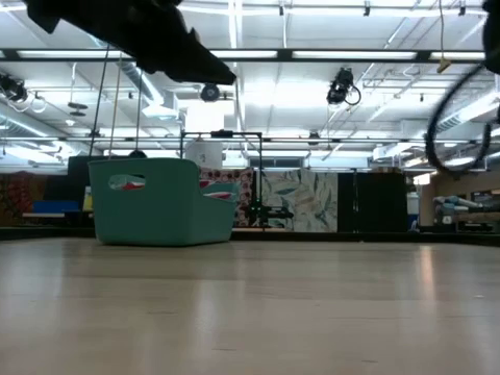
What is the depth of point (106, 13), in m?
0.261
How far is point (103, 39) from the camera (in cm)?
26.7
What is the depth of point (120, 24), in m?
0.260
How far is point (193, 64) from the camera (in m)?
0.323
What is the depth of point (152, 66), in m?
0.317
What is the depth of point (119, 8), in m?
0.259
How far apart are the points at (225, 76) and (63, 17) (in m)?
0.184
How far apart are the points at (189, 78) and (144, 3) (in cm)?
8.2
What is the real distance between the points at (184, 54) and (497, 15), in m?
0.268
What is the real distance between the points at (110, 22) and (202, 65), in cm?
9.0
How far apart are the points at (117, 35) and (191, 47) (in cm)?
7.8
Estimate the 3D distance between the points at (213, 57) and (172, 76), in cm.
7.1
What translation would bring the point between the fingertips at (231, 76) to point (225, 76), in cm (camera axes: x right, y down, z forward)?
-0.5, 0.5, -1.7
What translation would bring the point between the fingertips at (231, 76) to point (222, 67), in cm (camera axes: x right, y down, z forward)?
-0.8, -0.3, -1.9
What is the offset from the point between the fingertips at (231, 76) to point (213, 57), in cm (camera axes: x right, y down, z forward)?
-1.7, -1.1, -2.3
